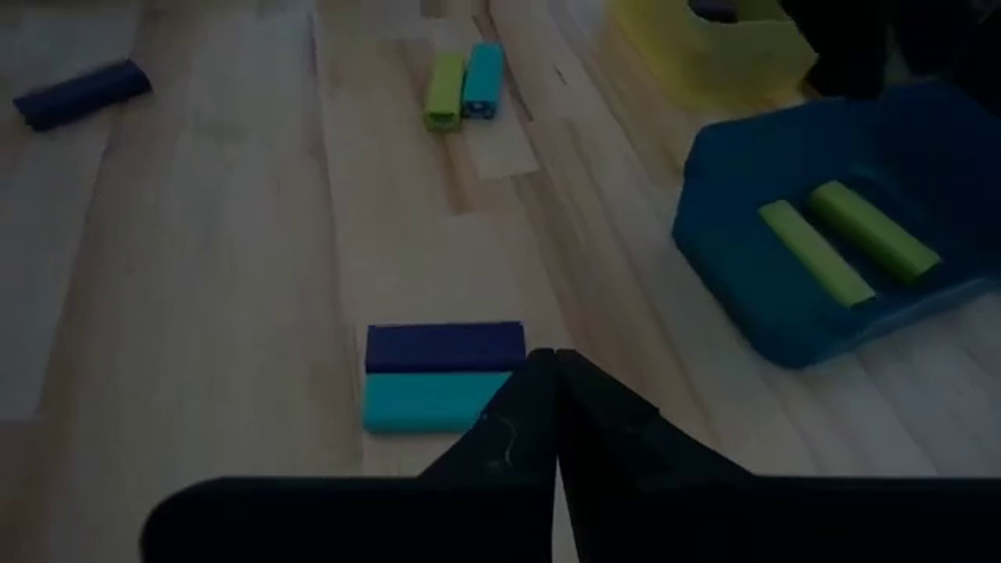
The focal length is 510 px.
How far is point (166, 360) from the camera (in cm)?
24.7
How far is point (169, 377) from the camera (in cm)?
24.2
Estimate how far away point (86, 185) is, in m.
0.311
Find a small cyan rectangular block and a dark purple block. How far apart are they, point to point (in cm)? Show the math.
Small cyan rectangular block: pixel (415, 401), depth ≈ 23.0 cm
Dark purple block: pixel (477, 346), depth ≈ 24.7 cm
Difference across the image ≈ 3.6 cm
Depth difference = 24.7 − 23.0 = 1.7 cm
Distance = √(difference across the image² + depth difference²) = √(3.6² + 1.7²) = 4.0 cm
